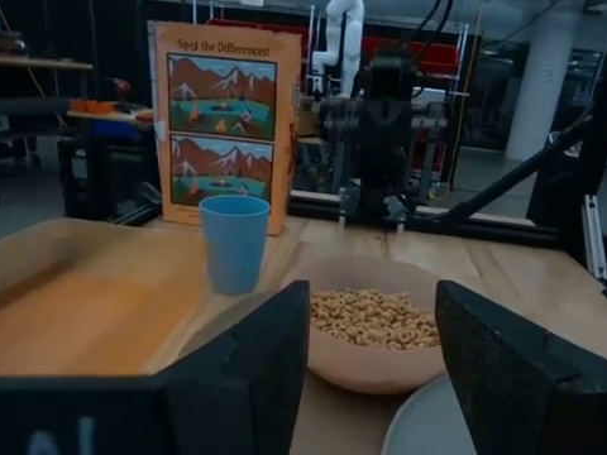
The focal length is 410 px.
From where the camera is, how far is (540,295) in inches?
20.97

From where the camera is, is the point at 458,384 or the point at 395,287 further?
the point at 395,287

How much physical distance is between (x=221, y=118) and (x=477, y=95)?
16.353ft

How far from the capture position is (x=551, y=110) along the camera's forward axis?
182.92 inches

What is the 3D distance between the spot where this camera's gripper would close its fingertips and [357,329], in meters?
0.26

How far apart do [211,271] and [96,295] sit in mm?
122

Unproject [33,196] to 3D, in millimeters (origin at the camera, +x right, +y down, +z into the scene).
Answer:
(-2068, -238, 3346)

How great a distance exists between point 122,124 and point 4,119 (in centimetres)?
133.3

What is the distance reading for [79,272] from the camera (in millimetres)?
506

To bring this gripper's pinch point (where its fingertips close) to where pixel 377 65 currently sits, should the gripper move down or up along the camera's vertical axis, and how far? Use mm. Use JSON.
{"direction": "up", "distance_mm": 246}

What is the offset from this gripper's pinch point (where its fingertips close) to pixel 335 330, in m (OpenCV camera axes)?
(0.008, 0.071, 0.253)

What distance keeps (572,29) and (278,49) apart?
537.7 centimetres

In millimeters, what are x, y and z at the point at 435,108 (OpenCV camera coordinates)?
(185, -167, 556)

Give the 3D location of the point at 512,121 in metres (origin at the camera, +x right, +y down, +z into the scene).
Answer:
(2.595, -1.311, 4.839)

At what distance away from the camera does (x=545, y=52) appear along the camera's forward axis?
4.55 meters

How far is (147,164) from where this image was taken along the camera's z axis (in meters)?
2.96

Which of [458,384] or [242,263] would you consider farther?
[242,263]

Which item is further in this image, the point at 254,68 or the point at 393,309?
the point at 254,68

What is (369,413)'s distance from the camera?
319 millimetres

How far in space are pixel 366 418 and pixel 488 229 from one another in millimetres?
535

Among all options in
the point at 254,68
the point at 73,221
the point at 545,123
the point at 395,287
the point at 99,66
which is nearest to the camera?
the point at 395,287

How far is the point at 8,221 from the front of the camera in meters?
2.84

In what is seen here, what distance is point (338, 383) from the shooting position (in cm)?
32.1

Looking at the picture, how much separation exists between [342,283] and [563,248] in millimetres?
512

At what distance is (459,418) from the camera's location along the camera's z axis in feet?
1.01

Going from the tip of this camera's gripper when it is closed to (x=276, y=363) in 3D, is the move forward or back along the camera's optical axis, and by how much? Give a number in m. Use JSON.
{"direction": "back", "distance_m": 0.037}

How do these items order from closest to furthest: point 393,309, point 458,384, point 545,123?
1. point 458,384
2. point 393,309
3. point 545,123
